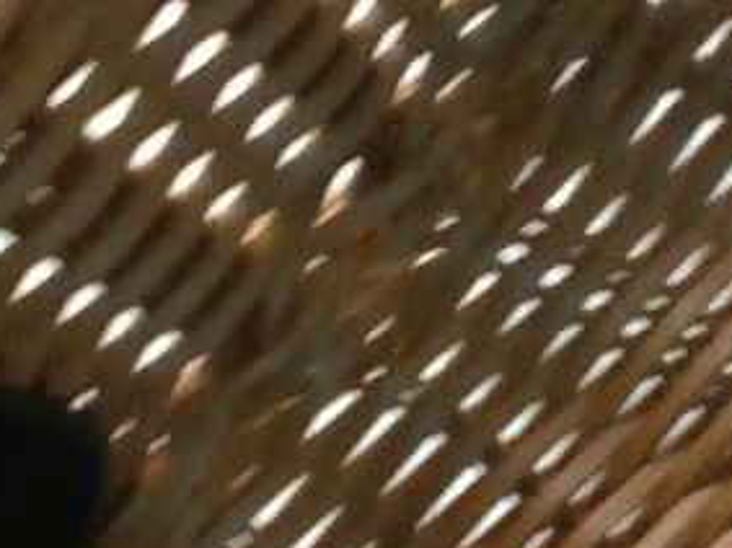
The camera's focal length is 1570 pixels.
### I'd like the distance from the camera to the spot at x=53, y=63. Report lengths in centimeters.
14.8

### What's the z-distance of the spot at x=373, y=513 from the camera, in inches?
7.6

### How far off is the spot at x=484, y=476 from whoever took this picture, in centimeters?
19.7

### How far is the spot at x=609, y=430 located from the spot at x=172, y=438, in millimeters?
56

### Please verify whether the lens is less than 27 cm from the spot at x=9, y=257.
yes

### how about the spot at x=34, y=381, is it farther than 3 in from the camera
yes

